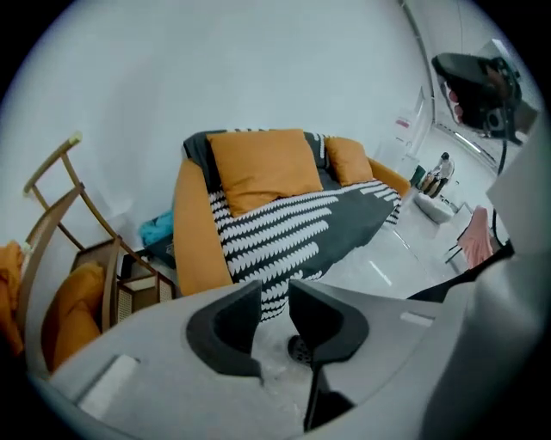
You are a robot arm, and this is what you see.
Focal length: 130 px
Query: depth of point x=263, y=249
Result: 43 cm
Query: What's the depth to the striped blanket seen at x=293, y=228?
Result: 49 cm
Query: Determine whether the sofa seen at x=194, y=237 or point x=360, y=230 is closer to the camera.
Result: the sofa seen at x=194, y=237
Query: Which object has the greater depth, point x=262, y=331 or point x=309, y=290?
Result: point x=262, y=331
